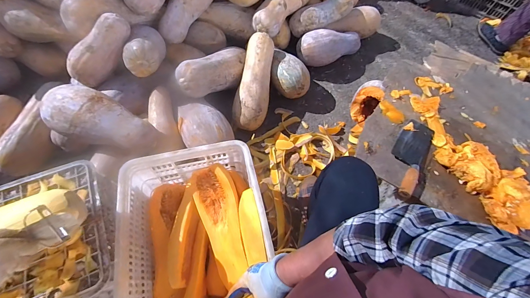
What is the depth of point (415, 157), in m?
0.699
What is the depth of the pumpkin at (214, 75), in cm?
104.1
